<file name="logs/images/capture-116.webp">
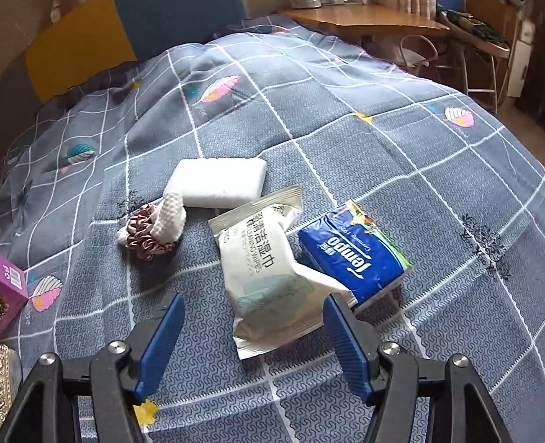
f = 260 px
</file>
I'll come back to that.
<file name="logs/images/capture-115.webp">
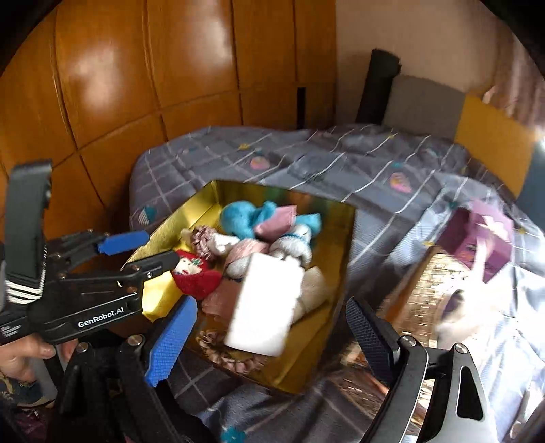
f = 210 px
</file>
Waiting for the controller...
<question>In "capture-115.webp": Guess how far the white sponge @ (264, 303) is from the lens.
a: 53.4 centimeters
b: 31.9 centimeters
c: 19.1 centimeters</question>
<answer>c</answer>
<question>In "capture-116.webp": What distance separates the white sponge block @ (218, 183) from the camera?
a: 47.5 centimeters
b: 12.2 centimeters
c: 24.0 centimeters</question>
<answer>c</answer>
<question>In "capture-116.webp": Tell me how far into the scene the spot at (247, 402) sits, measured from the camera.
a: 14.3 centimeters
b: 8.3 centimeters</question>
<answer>a</answer>
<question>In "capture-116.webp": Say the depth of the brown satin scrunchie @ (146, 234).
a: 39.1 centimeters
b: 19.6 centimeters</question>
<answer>b</answer>
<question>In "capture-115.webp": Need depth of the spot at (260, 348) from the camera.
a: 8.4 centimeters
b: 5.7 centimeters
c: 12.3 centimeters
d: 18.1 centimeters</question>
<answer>d</answer>
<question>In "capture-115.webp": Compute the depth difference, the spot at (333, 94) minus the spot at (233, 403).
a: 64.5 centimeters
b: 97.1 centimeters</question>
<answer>b</answer>
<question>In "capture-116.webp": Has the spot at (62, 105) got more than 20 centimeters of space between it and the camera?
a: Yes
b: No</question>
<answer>a</answer>
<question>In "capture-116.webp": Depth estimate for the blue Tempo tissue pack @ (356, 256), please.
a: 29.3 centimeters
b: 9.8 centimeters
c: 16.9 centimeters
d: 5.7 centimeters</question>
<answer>c</answer>
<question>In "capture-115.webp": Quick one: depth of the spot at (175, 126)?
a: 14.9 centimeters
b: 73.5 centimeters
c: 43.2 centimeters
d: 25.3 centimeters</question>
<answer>b</answer>
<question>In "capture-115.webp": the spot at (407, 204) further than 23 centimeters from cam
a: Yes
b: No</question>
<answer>a</answer>
